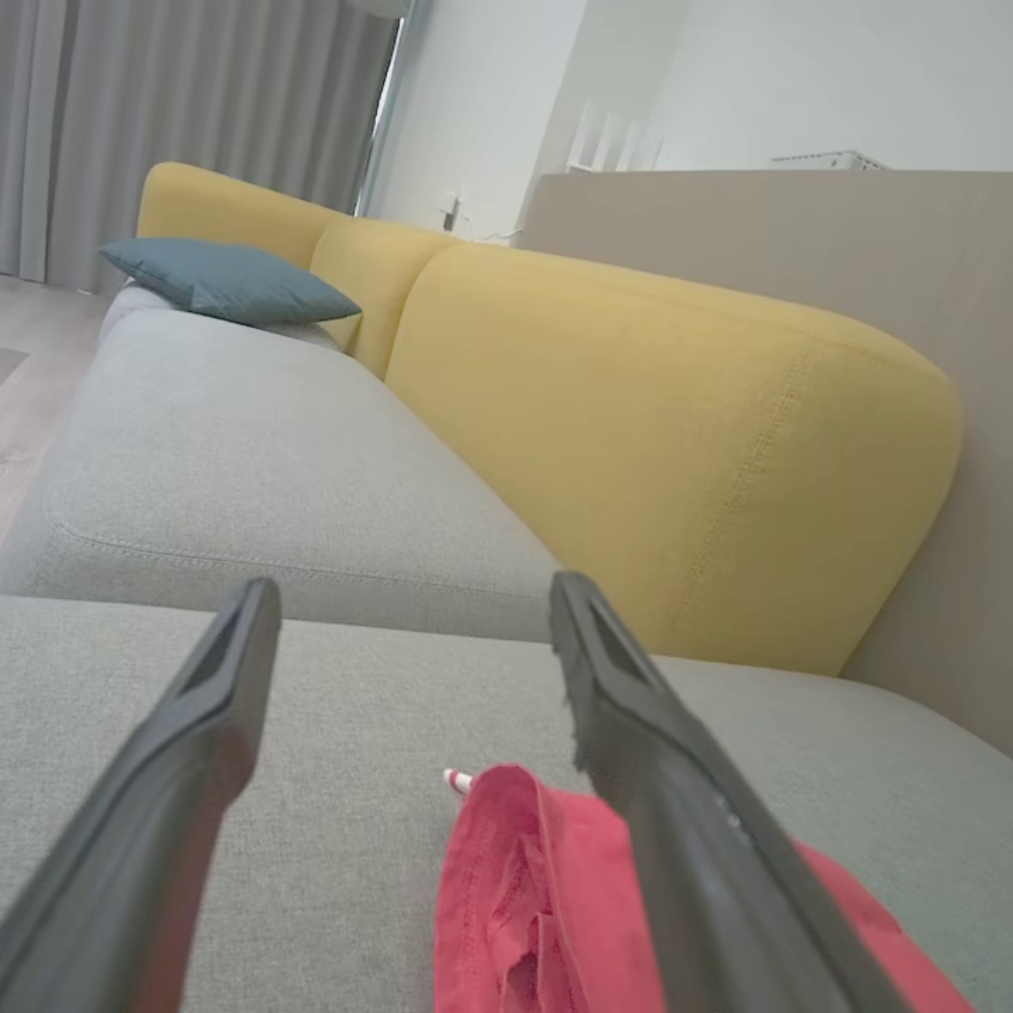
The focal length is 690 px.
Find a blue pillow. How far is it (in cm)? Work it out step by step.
Position in the image: (224, 279)
Opposite edges: (100, 251), (359, 311)
Apparent size = √((359 - 100)² + (311 - 251)²) = 266 px
Real size ≈ 65.0 cm
Distance = focal length · real size / apparent size = 690 · 65.0 / 266 = 168.6 cm
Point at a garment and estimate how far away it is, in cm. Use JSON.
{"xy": [543, 944], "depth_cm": 21.3}
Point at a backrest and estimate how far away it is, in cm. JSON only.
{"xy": [706, 431], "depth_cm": 67.8}
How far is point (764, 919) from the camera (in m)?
0.057
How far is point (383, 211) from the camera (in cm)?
301.0
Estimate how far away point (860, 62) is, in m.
1.199
